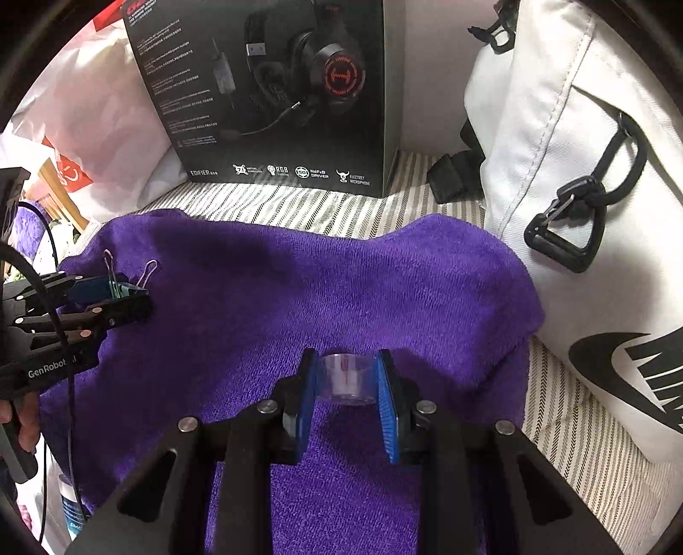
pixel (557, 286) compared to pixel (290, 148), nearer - pixel (557, 286)
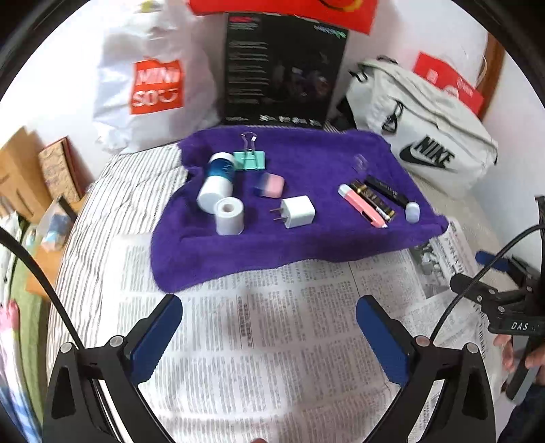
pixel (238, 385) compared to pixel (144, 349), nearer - pixel (144, 349)
